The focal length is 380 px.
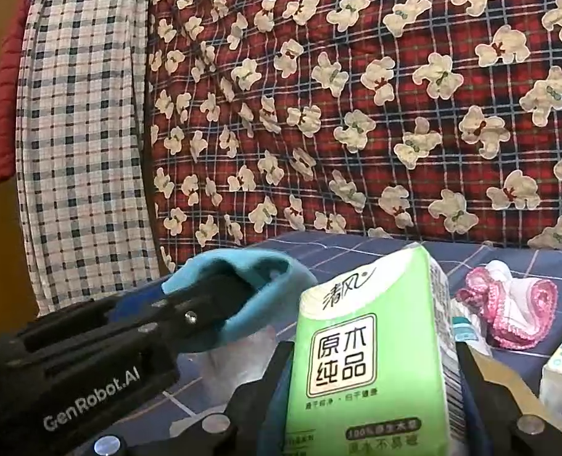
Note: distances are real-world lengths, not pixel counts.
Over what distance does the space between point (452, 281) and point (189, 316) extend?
0.34 metres

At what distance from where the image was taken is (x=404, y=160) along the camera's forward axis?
0.54 metres

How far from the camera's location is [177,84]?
3.015ft

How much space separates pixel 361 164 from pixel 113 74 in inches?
29.63

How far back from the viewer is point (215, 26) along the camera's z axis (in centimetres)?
76.4

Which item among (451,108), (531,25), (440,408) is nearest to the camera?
(440,408)

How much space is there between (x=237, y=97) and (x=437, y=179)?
0.45 meters

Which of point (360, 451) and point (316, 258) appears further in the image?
point (316, 258)

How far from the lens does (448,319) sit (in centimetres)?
9.7

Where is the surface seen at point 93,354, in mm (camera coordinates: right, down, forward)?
(-52, 32, 90)

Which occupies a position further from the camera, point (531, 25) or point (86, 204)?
point (86, 204)

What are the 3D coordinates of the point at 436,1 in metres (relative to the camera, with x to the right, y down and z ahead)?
(0.203, -0.336, 0.445)

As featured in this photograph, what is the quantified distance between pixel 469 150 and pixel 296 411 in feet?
1.59

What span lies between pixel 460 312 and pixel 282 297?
0.519ft

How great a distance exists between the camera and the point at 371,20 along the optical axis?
0.52 metres

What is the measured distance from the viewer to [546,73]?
36.7 cm

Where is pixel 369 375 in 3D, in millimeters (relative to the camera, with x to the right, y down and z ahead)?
(21, 36, 85)

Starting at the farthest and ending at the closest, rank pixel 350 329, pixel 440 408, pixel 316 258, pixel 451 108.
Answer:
pixel 316 258 > pixel 451 108 > pixel 350 329 > pixel 440 408

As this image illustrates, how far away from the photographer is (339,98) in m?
0.59

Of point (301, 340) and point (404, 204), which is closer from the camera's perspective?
point (301, 340)

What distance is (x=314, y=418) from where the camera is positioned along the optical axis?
0.09 metres

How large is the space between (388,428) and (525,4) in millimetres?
530

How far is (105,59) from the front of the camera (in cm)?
89.8
